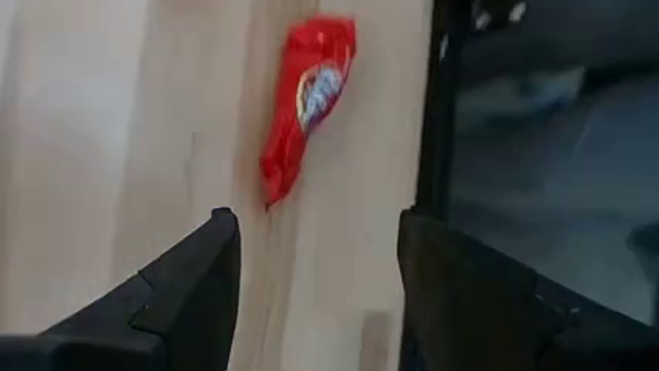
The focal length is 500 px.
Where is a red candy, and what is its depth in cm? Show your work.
Pixel: (321, 47)
Edges: (283, 196), (328, 17)
Size in the image = sqrt((328 - 283)**2 + (196 - 17)**2) = 185 px
True size ~ 8.1 cm
Distance = focal length * true size / size in the image = 500 * 8.1 / 185 = 21.9 cm
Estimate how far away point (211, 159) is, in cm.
21.0
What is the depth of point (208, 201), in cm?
20.9
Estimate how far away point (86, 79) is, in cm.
19.1
